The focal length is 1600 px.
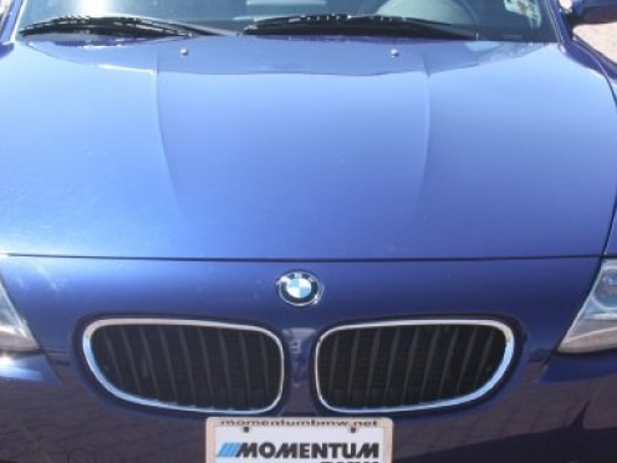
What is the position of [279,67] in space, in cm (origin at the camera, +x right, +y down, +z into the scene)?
(-8, -42, 411)

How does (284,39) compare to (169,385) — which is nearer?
(169,385)

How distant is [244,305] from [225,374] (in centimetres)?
14

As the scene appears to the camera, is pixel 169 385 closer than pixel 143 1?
Yes

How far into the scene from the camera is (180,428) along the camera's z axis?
10.1ft

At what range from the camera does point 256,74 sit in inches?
159

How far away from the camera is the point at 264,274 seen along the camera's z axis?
316 centimetres

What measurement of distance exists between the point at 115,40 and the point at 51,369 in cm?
152

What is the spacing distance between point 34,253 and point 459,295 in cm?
86

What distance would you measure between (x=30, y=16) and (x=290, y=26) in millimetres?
775

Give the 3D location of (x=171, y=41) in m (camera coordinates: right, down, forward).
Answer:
(-0.37, -0.52, 4.37)

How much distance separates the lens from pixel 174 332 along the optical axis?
314 cm

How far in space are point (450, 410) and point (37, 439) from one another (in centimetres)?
81

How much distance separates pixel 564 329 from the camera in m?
3.21

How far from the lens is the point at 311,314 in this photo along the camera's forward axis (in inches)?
123

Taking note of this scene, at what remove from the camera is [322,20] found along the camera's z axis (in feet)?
14.9

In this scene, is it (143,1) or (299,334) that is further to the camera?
(143,1)

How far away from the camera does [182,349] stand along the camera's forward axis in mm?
3135

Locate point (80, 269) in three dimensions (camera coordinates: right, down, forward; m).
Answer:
(-0.45, 0.08, 3.18)

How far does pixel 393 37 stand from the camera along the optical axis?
450cm

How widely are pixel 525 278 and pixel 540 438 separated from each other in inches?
12.6
